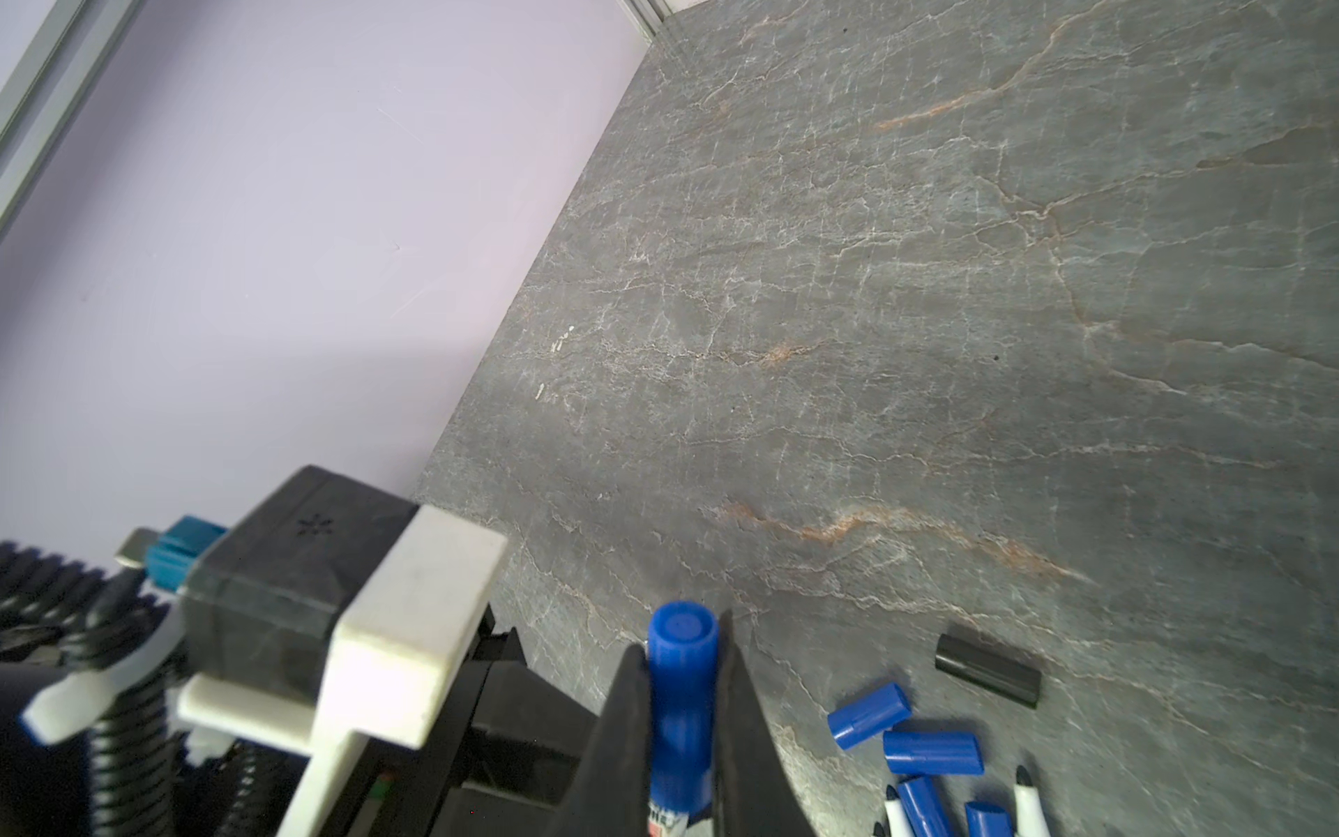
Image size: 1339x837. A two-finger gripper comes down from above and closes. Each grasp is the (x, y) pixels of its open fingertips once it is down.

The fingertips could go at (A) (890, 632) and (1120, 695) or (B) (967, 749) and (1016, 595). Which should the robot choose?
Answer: A

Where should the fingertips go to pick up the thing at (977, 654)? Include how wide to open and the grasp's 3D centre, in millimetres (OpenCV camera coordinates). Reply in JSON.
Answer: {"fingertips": [[925, 627], [1066, 723]], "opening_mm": 51, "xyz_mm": [124, 100, 188]}

